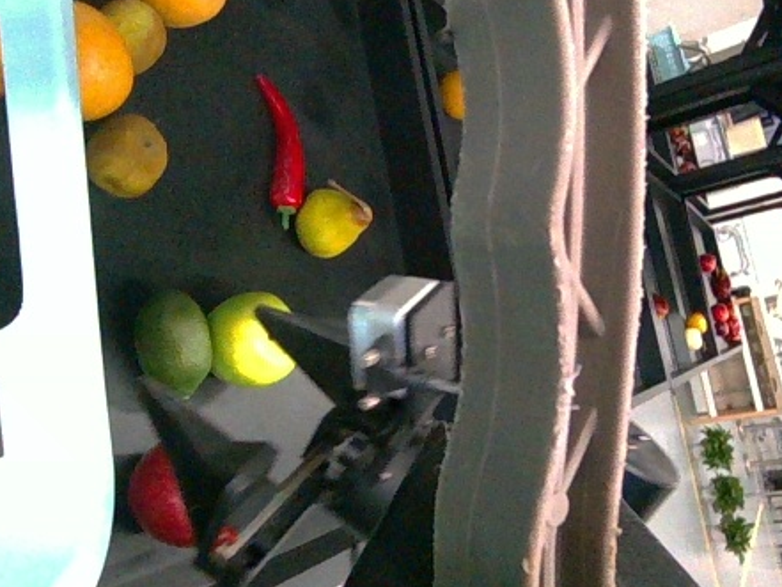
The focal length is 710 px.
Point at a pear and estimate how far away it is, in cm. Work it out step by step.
Location: (336, 220)
Edges: (304, 246), (355, 195)
Span in the image = √((355 − 304)² + (246 − 195)²) = 72 px
True span ≈ 7.6 cm
Depth = focal length × true span ÷ span in the image = 710 × 7.6 ÷ 72 = 74.9 cm
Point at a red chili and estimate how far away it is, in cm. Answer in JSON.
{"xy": [284, 149], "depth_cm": 72.5}
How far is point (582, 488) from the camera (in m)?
0.067
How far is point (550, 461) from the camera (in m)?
0.062
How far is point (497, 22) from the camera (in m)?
0.066
